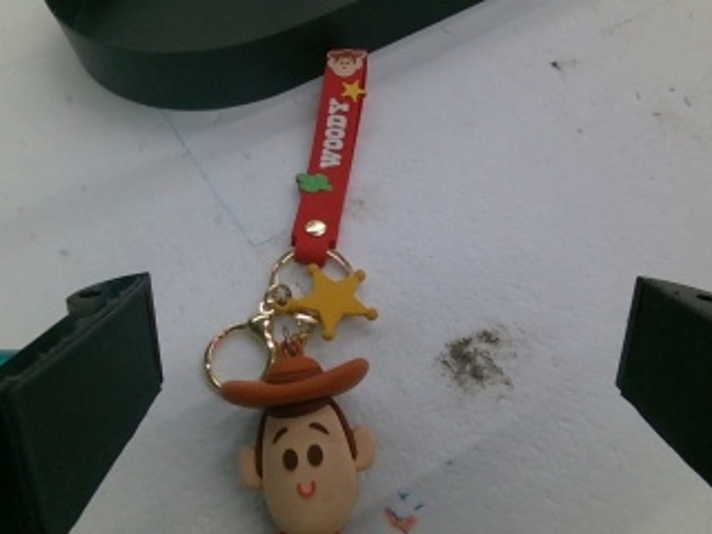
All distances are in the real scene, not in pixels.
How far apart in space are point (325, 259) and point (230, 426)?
6.5 centimetres

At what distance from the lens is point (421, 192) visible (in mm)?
196

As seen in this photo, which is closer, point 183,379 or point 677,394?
point 677,394

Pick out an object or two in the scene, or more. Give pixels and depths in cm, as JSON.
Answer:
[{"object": "red strap", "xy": [332, 156], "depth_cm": 19.6}, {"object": "Woody keychain", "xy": [308, 443], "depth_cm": 12.1}]

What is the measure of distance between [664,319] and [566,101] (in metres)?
0.166

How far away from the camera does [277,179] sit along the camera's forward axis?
0.655 feet

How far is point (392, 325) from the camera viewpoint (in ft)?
0.547

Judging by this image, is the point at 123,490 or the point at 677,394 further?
the point at 123,490

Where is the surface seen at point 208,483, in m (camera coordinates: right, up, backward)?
(-0.044, -0.064, -0.141)

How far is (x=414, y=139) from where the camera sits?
0.211 m

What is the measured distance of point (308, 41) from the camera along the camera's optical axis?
210mm

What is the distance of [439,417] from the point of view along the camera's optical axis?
151mm

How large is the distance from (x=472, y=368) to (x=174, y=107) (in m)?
0.172

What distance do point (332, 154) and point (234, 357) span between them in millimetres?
90

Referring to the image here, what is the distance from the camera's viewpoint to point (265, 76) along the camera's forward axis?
0.701 feet

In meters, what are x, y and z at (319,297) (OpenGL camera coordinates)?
(-0.013, -0.010, -0.165)

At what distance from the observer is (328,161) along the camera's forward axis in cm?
19.5

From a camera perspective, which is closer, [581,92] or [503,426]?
[503,426]
